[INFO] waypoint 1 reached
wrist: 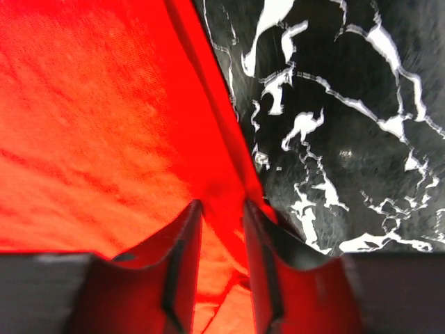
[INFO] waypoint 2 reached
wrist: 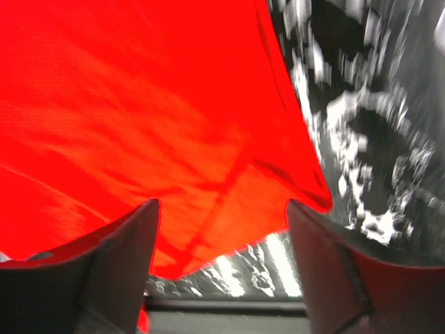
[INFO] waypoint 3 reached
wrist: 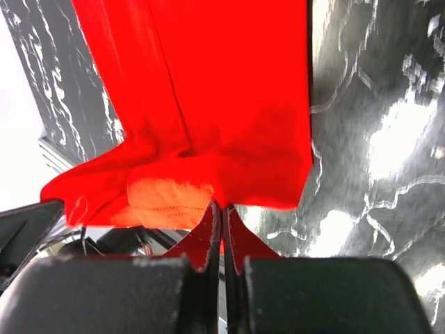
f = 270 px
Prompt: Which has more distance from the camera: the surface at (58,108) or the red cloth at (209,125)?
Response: Probably the surface at (58,108).

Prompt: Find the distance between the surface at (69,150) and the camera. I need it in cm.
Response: It's about 52.5 centimetres away.

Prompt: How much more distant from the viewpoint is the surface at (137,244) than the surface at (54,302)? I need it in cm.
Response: by 47.3 centimetres

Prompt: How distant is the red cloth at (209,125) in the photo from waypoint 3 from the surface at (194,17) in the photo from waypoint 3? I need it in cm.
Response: Just about 9.1 centimetres.

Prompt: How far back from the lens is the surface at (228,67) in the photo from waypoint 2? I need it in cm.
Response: The surface at (228,67) in the photo from waypoint 2 sits about 21.1 centimetres away.

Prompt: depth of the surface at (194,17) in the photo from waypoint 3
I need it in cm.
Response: About 21.3 centimetres from the camera.

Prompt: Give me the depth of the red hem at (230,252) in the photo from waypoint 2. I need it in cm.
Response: Somewhere near 31.3 centimetres.

